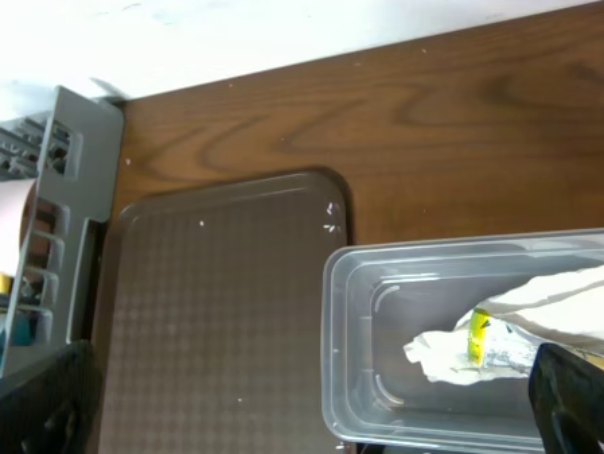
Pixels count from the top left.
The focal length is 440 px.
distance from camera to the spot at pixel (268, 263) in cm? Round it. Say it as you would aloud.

forty-five centimetres

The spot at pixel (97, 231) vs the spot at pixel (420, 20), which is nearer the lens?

the spot at pixel (420, 20)

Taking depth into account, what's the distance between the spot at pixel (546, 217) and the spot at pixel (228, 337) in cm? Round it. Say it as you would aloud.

thirty-two centimetres

